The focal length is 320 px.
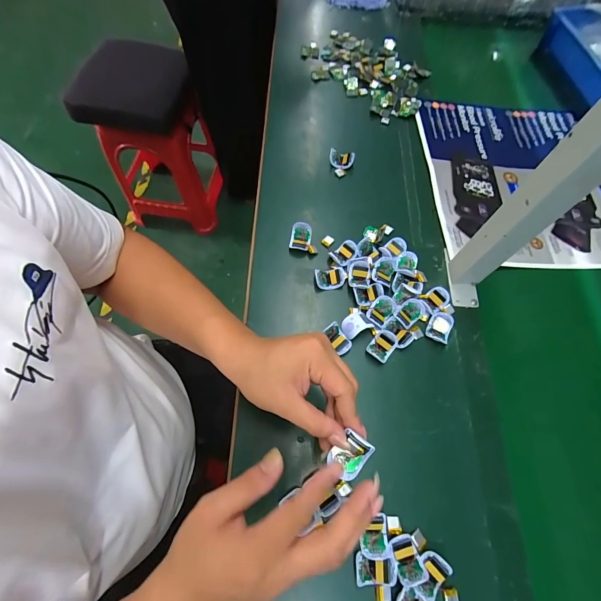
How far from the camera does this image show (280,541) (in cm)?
22.0

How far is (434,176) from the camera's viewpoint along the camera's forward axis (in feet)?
1.877

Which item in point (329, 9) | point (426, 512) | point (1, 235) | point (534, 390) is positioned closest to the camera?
point (1, 235)

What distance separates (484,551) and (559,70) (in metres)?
0.968

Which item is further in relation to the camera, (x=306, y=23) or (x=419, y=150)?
(x=306, y=23)

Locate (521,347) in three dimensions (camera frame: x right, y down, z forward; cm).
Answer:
(38.3, 8.3, 54.5)

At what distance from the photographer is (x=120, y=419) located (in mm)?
297

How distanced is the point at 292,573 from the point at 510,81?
1.080 metres

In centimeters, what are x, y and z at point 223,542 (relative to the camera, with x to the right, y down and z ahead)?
(-5.3, 17.0, 22.0)

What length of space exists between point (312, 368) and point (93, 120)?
1.103m

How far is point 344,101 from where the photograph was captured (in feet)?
2.157

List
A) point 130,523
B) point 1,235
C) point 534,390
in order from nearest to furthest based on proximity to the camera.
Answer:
point 1,235 < point 130,523 < point 534,390

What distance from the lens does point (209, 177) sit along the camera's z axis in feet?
4.958

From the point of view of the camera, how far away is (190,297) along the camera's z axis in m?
0.348

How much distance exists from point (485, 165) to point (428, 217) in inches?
6.53

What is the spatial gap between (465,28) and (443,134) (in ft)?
1.245

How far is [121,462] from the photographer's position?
309 mm

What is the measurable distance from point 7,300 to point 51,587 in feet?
0.708

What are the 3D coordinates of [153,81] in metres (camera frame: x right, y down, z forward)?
(-0.494, -0.735, 1.125)

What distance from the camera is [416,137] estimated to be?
62.1cm

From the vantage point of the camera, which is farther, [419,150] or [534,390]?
[419,150]

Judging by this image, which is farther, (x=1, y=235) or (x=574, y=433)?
(x=574, y=433)

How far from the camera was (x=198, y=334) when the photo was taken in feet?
1.078
